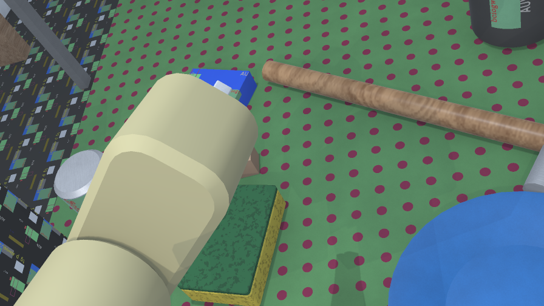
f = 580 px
The depth at the sponge located at (238, 250) is 53 centimeters.
The camera is separated from point (237, 8) by 81 centimeters.
The distance between the lens and point (197, 261) is 54 centimeters.
The depth at point (108, 257) is 23 centimeters.
Along the camera's viewing axis, point (448, 289) is 47 centimeters out.
From the look of it, point (453, 303) is 46 centimeters from the camera.
Checking point (195, 122) against point (261, 234), the one with less depth is point (195, 122).
